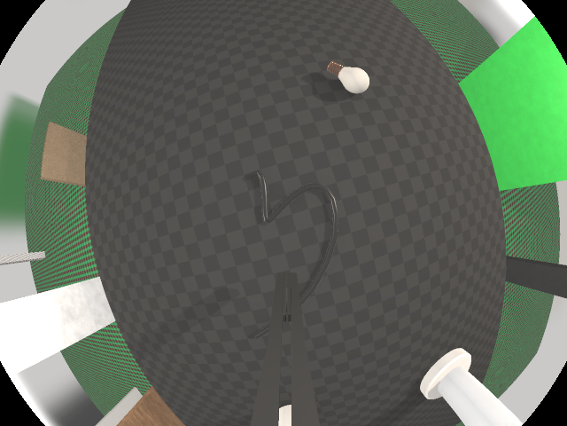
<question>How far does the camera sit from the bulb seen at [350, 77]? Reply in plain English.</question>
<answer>The estimated depth of the bulb seen at [350, 77] from the camera is 15.2cm.</answer>
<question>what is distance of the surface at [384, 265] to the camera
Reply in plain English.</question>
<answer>The surface at [384, 265] lies at roughly 17.0cm from the camera.</answer>
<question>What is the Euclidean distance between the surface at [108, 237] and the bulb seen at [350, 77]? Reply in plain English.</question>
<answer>distance from the surface at [108, 237] to the bulb seen at [350, 77] is roughly 33.2cm</answer>
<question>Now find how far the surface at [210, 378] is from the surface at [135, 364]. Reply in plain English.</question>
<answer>The 3D distance between the surface at [135, 364] and the surface at [210, 378] comes to 200.2cm.</answer>
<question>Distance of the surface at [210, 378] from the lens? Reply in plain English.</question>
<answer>The camera sees the surface at [210, 378] at a depth of 17.4cm.</answer>
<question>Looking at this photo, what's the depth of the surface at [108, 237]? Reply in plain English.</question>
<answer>The scene depth at the surface at [108, 237] is 18.5cm.</answer>
